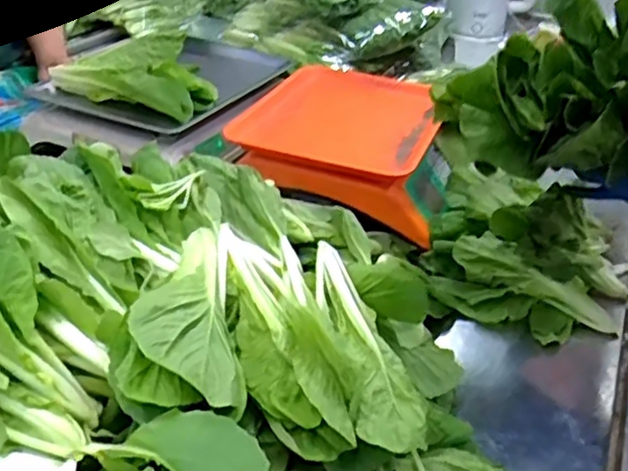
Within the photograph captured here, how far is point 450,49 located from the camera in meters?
1.40

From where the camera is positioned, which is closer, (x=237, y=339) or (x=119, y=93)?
(x=237, y=339)

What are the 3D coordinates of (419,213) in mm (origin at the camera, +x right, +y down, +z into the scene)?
(123, -26, 772)

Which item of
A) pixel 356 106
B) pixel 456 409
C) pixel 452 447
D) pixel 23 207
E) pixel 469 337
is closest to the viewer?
pixel 23 207

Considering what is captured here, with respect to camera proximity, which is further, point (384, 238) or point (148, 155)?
point (384, 238)

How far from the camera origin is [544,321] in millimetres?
695

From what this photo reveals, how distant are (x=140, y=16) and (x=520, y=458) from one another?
1.15 metres

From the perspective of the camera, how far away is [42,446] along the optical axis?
0.39m

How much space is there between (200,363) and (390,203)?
0.41m

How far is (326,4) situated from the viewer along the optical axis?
1.07 metres

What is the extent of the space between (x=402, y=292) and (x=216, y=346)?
19.0cm

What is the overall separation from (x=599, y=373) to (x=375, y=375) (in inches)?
10.88

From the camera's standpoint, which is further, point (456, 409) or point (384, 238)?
point (384, 238)

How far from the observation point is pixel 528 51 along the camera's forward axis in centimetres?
56.3

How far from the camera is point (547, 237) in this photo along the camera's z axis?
677 millimetres

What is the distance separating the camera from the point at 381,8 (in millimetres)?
1097

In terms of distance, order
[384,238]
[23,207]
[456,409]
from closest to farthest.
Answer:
[23,207] < [456,409] < [384,238]

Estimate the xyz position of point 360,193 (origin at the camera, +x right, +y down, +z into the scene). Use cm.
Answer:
(5.5, -5.0, 78.1)

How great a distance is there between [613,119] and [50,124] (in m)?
0.66

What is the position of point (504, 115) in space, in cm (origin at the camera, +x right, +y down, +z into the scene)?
(16.0, -10.1, 55.6)

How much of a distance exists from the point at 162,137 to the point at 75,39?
647 millimetres

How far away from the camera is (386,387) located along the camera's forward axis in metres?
0.50

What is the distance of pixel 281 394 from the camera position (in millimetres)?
460
